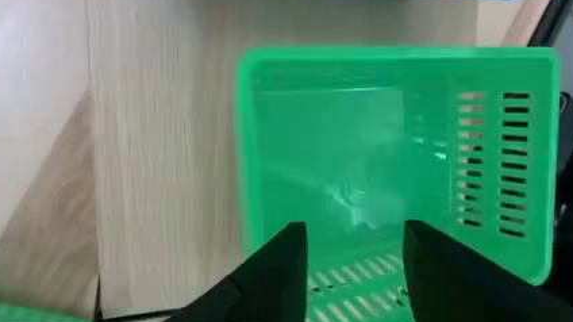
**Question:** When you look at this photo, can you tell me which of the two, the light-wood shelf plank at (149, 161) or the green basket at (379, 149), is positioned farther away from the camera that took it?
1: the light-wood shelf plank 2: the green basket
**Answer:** 2

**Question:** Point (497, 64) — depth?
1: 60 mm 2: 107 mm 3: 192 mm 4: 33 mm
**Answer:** 3

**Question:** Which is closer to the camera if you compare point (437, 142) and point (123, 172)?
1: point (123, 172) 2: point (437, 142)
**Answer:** 1

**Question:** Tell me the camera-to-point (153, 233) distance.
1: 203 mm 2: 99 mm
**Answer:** 1

